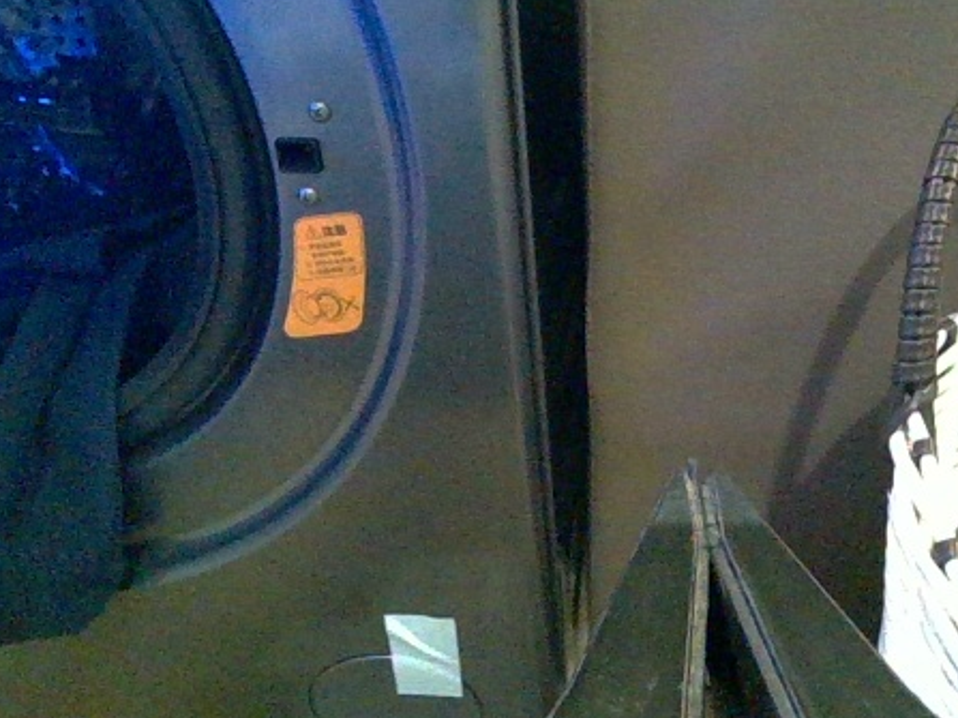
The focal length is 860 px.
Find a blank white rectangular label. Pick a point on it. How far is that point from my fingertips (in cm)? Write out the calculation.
Where the fingertips would meet: pixel (672, 489), depth ≈ 10.0 cm
Blank white rectangular label: pixel (425, 656), depth ≈ 49.3 cm
Ahead = object depth - fingertip depth = 49.3 - 10.0 = 39.3 cm
Right of the fingertips ≈ -11.2 cm
Down from the fingertips ≈ 18.6 cm
Total distance = √(ahead² + right² + down²) = √(39.3² + (-11.2)² + 18.6²) = 44.9 cm
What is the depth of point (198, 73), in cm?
33.3
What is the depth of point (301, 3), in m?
0.312
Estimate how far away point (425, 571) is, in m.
0.455
